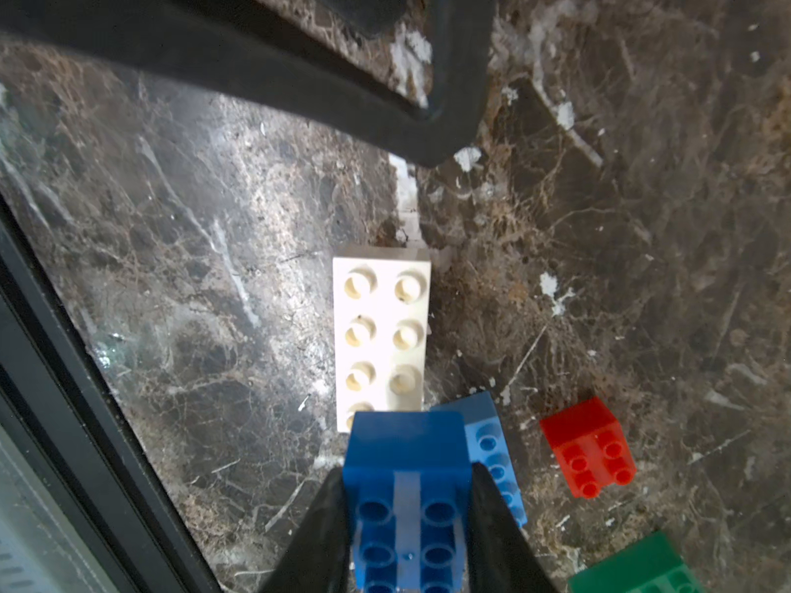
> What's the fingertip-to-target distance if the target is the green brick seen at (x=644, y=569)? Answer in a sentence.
The Euclidean distance from the gripper fingertips to the green brick seen at (x=644, y=569) is 188 millimetres.
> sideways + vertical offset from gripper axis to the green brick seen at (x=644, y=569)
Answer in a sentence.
In the tool frame, pointing the fingers straight at the green brick seen at (x=644, y=569) calls for a shift of 133 millimetres right and 126 millimetres down.
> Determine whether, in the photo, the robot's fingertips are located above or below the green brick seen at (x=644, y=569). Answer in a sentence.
The robot's fingertips appear above the green brick seen at (x=644, y=569) in the photo.
